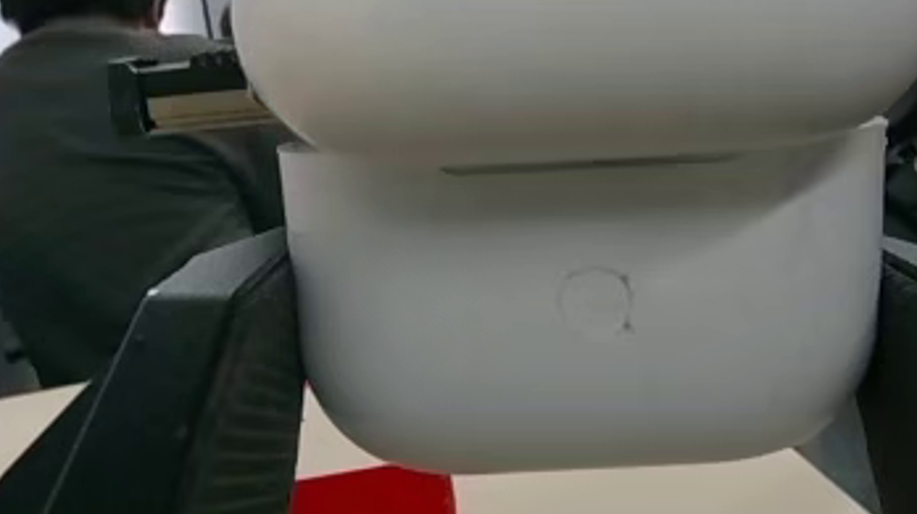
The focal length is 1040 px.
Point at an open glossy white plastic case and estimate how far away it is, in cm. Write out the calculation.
Location: (583, 180)
Endpoints: (284, 178), (881, 148)
Size in the image = sqrt((881 - 284)^2 + (178 - 148)^2) = 598 px
Physical size ≈ 5.1 cm
Distance = focal length * physical size / size in the image = 1040 * 5.1 / 598 = 8.9 cm
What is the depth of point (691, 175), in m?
0.083
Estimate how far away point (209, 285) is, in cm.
8.5
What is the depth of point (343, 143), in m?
0.078
